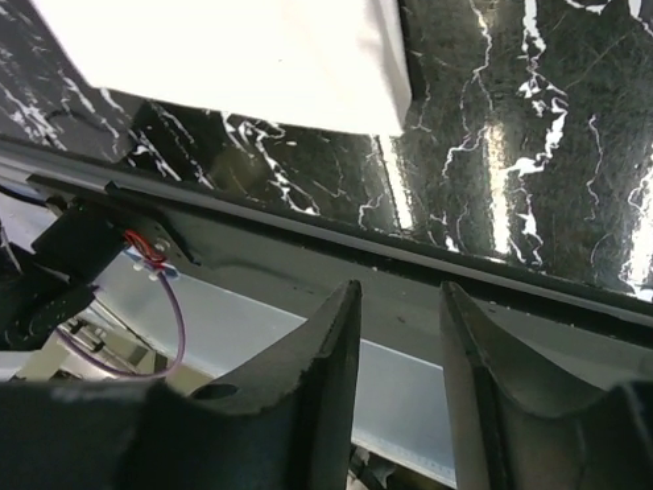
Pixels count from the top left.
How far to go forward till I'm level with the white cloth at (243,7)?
0.111 meters
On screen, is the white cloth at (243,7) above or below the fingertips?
above
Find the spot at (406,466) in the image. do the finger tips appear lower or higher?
higher
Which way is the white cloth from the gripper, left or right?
left
